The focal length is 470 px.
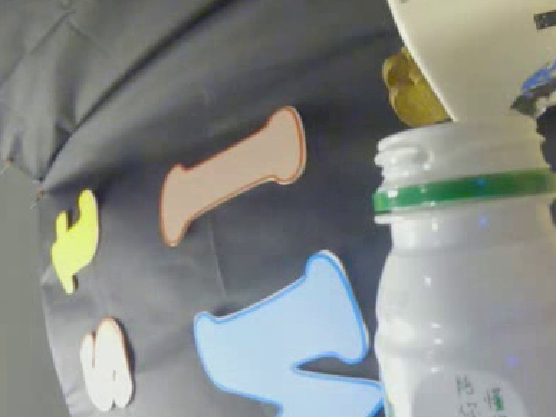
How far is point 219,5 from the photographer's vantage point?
94.2 centimetres

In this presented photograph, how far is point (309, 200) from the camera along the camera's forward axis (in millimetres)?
654

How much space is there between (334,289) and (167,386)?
1.423 ft

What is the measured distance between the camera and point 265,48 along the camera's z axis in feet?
2.639

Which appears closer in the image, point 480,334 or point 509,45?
point 480,334

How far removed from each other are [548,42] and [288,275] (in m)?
0.470

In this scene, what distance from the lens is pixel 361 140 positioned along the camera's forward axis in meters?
0.623

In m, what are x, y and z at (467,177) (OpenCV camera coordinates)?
(0.034, -0.007, 0.079)

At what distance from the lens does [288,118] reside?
720mm

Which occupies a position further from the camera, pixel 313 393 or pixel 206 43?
pixel 206 43

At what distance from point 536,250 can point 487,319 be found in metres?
0.018

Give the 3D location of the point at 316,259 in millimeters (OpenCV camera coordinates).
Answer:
(53, 77, 620)

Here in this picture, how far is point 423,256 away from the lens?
8.3 cm

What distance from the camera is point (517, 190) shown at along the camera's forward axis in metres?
0.077

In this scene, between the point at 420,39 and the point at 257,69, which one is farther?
the point at 257,69

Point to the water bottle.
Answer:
[502,396]

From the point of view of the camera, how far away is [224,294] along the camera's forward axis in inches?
28.59
